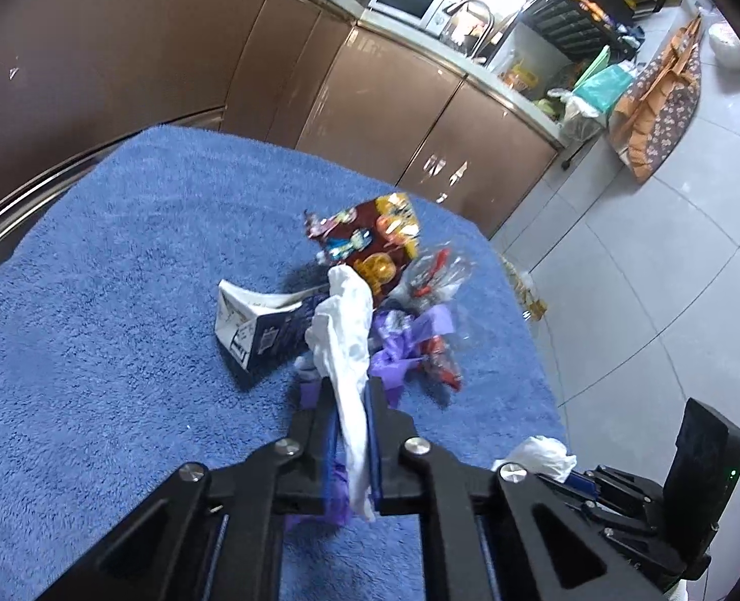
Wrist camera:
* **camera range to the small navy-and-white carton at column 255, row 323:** 0.155m
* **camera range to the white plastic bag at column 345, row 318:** 0.127m
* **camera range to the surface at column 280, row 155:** 0.382m
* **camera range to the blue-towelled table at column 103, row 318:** 0.150m
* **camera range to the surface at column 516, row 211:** 1.120m
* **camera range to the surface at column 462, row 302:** 0.360m
